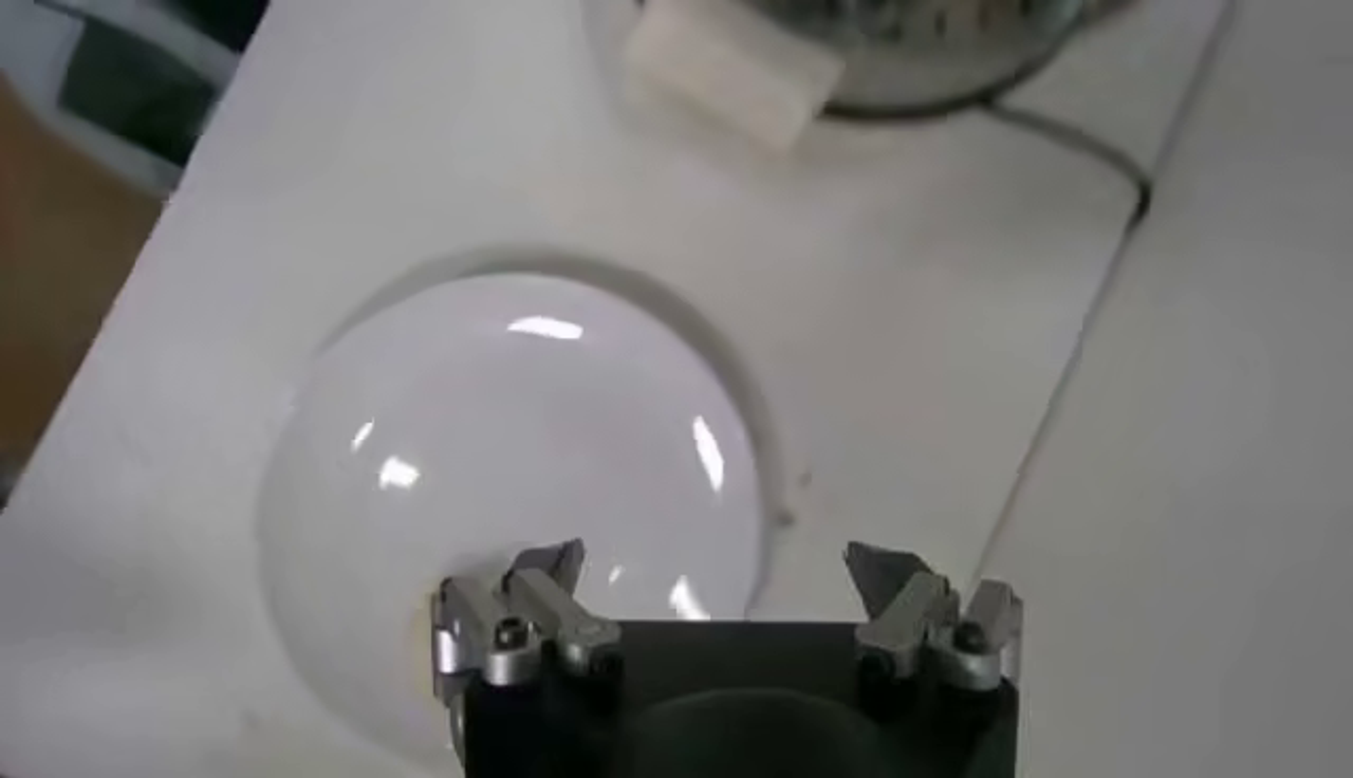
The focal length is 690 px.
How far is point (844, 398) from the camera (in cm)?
47.8
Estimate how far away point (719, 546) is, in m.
0.44
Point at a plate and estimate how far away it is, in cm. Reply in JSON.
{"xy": [514, 419], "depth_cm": 44.3}
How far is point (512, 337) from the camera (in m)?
0.44
